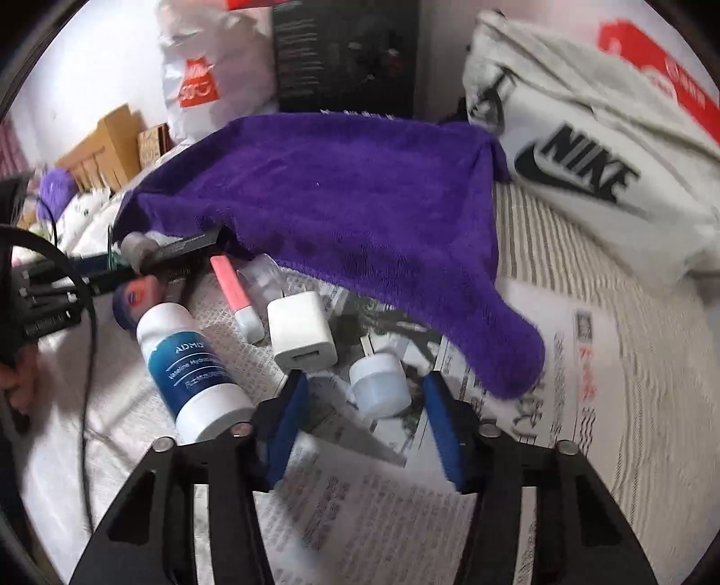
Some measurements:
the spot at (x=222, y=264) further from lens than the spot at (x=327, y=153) No
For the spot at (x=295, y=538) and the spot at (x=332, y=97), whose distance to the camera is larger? spot at (x=332, y=97)
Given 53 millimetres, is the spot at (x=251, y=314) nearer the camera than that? No
